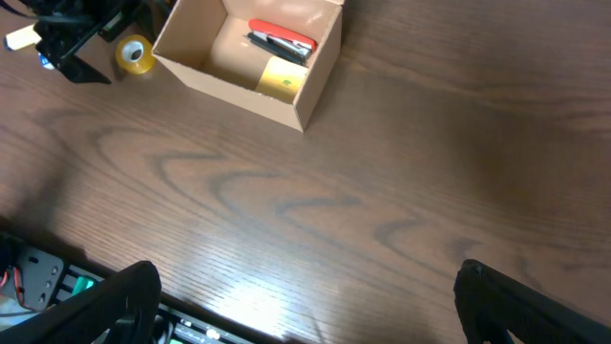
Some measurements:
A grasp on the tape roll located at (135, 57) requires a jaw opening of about 5.9 cm.
